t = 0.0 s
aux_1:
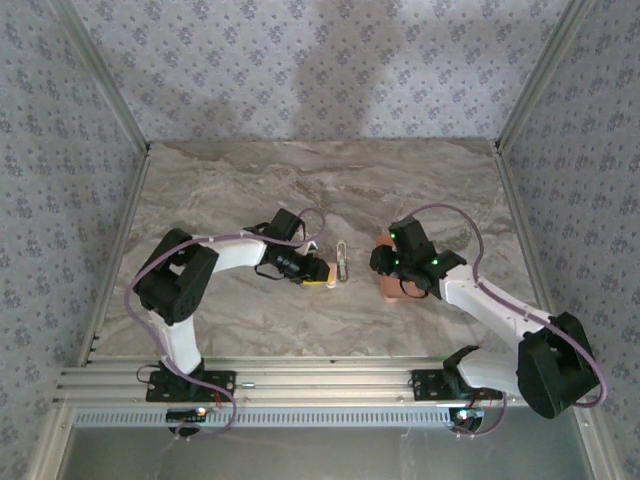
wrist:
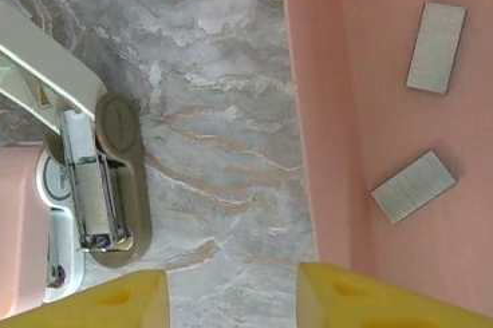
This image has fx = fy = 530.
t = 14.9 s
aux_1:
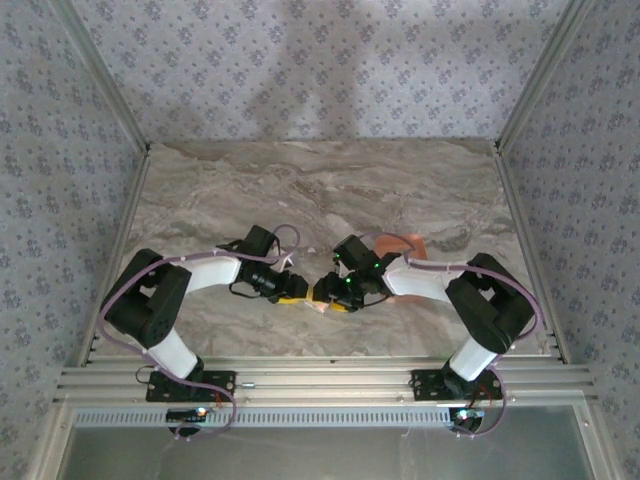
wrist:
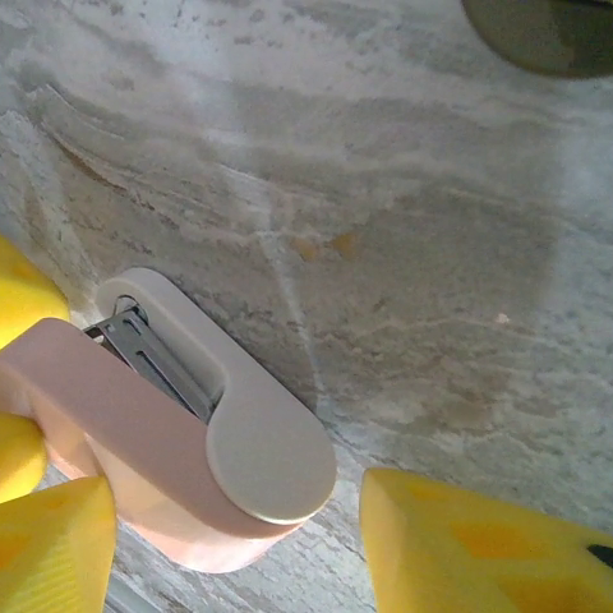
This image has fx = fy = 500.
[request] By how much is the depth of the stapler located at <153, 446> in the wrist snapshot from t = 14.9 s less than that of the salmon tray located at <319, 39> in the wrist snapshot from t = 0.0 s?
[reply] 0.064 meters
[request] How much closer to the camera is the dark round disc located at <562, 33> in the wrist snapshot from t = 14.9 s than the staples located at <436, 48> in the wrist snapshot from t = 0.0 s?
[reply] 0.105 meters
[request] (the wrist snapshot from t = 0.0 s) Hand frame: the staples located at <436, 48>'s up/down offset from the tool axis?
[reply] up 0.016 meters
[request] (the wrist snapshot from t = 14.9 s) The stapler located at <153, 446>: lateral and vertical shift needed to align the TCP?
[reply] left 0.015 meters and up 0.013 meters
